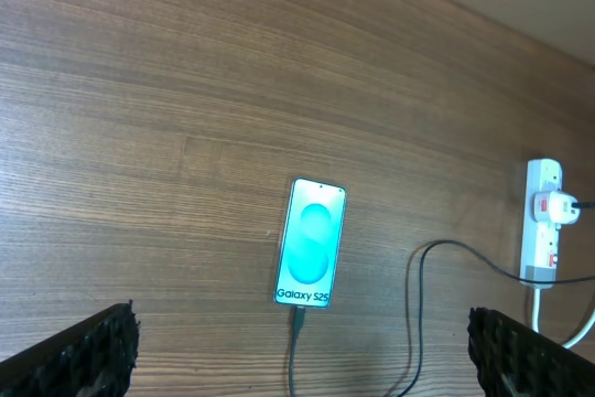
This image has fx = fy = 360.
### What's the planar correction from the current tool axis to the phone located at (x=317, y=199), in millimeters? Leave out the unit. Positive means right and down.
9, 114

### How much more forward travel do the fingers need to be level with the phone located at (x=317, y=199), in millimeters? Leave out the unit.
311

